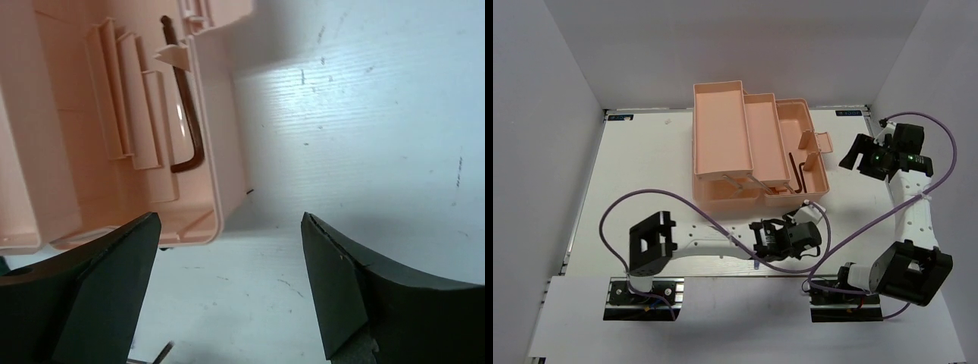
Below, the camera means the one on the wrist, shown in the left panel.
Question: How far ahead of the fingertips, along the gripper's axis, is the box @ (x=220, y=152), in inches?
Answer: About 4.1 inches, forward only.

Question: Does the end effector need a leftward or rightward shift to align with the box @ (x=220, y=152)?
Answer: Confirmed: left.

